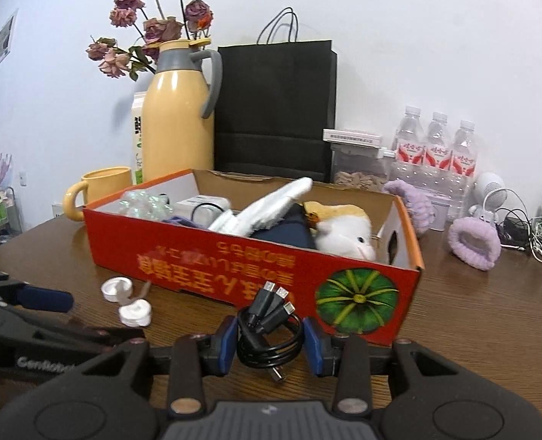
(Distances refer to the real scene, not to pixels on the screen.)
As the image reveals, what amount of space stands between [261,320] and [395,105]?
1.875 feet

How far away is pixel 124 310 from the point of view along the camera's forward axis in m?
0.20

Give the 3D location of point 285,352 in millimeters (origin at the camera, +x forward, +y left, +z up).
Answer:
(120, -7, -61)

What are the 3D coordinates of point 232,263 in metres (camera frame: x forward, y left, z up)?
(0.209, 0.029, -0.032)

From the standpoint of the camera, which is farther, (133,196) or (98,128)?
(98,128)

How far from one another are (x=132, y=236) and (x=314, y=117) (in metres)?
0.39

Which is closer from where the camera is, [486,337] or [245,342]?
[245,342]

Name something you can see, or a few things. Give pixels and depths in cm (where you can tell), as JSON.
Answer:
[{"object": "desk", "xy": [499, 324], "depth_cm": 20.8}, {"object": "red box", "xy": [255, 267], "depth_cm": 20.3}, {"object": "coiled black cable", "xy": [268, 333]}]

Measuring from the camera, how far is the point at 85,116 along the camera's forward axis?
0.83 metres

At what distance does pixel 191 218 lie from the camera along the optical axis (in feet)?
1.04

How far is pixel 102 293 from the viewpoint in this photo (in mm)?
235

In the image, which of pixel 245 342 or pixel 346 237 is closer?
pixel 245 342

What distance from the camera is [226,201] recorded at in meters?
0.39

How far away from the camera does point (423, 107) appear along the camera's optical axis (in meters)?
0.52

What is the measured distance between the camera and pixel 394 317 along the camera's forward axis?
179 mm

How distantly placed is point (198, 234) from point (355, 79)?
527 millimetres

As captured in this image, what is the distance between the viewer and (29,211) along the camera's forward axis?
3.846 ft

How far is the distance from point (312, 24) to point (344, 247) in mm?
559
